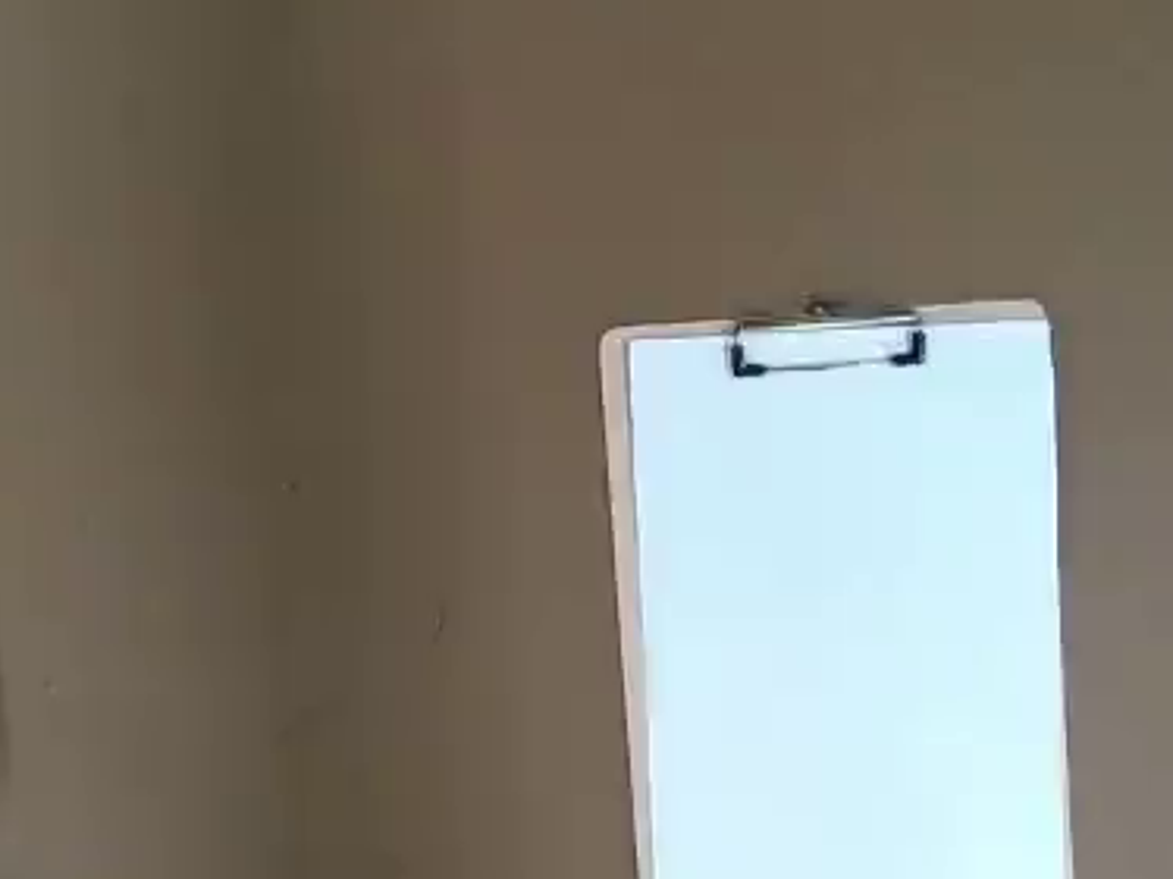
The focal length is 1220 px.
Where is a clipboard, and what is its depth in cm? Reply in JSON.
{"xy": [829, 472], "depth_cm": 59.9}
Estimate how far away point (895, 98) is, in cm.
59.4
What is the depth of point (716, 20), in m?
0.589
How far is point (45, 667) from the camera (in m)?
0.596
